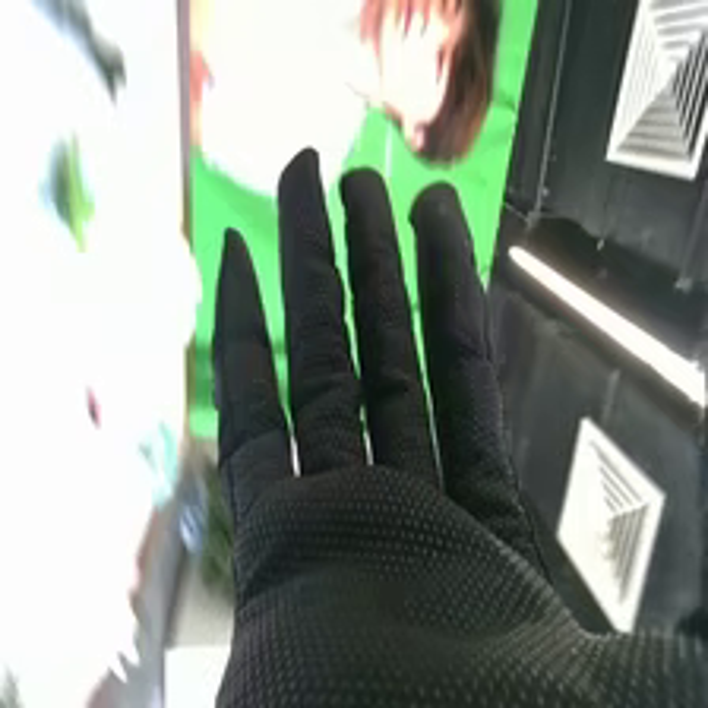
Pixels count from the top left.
distance from camera to the spot at (513, 380)? Round it. Say it as you would aloud. Answer: Two hundred nine centimetres
What's the depth of the spot at (646, 488) in this frame? Round it. Say it as you would aloud. Answer: One hundred forty-three centimetres
Tell me: the spot at (643, 384) or the spot at (102, 402), which is nearer the camera? Answer: The spot at (102, 402)
